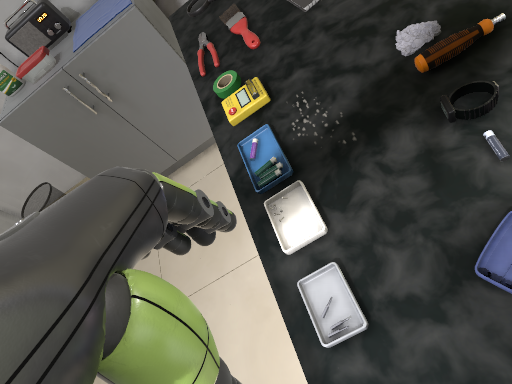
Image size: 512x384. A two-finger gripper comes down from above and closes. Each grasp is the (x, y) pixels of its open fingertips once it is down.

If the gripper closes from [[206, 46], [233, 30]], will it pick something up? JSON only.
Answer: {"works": false, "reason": "finger_hits_object"}

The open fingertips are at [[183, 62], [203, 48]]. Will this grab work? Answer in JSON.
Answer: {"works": false, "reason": "finger_hits_object"}

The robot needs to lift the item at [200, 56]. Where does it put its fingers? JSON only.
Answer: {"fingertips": [[197, 59], [218, 45]]}

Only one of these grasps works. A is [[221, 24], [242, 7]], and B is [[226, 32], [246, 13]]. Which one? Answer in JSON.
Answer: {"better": "B", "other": "off_balance"}

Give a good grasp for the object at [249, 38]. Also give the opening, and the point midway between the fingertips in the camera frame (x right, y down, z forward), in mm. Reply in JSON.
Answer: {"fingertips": [[227, 37], [253, 16]], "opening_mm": 81, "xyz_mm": [-38, -407, 884]}

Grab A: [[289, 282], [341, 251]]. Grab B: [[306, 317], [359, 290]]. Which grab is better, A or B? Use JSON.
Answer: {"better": "B", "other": "slips"}

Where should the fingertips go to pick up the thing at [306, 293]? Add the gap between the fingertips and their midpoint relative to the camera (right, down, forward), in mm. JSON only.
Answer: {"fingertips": [[304, 319], [361, 288]], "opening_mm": 82, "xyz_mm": [96, 141, 449]}

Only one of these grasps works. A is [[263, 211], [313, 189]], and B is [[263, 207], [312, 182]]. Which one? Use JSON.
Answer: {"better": "A", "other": "off_balance"}

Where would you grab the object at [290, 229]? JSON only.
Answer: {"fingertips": [[271, 233], [321, 202]]}

